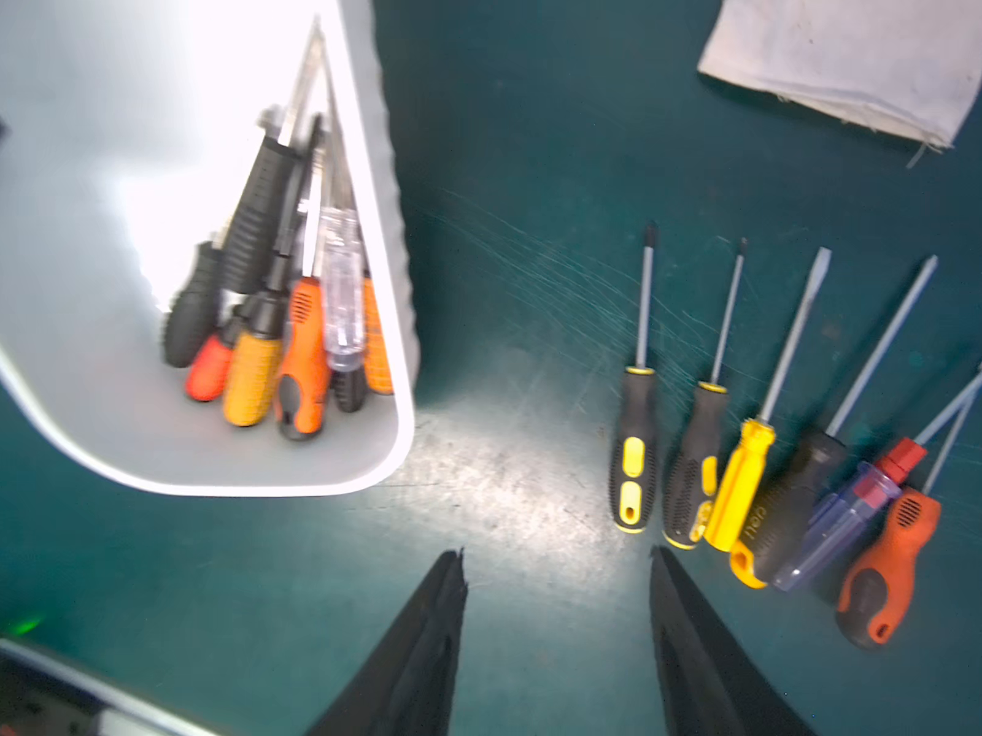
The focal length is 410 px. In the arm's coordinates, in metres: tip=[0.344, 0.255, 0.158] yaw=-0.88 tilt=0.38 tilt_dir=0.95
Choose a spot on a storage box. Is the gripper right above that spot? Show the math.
Storage box: pixel (72, 210)
Going straight down, the gripper lands at: (580, 424)
Error right in the image ≈ -0.277 m
Error up in the image ≈ 0.112 m
Image right, in the arm's axes = (cos(yaw), sin(yaw)) = (cos(-0.88), sin(-0.88)) = (0.637, -0.771)
Image up, in the arm's axes = (-sin(yaw), cos(yaw)) = (0.771, 0.637)
Move = error right × image right + error up × image up = -0.277 × (0.637, -0.771) + 0.112 × (0.771, 0.637) = (-0.090, 0.285) m
Target = tip + move = (0.344, 0.255) + (-0.090, 0.285) = (0.254, 0.540) m
Distance to move = √((-0.090)² + 0.285²) = 0.299 m
Lined up (within 0.02 m)? 0.299 ≥ 0.02, so no
